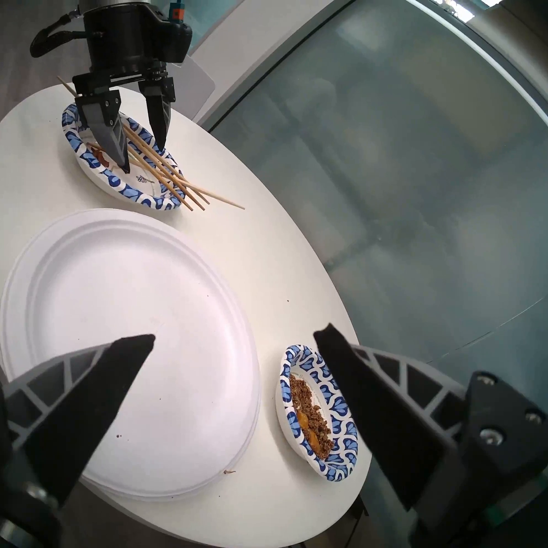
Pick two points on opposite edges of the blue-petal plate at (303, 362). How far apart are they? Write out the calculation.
Physical size ≈ 16.8 cm
Edges: (284, 355), (344, 478)
Size in the image = √((344 - 284)² + (478 - 355)²) = 137 px
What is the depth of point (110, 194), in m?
0.29
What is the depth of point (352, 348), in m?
0.09
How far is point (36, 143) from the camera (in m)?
0.27
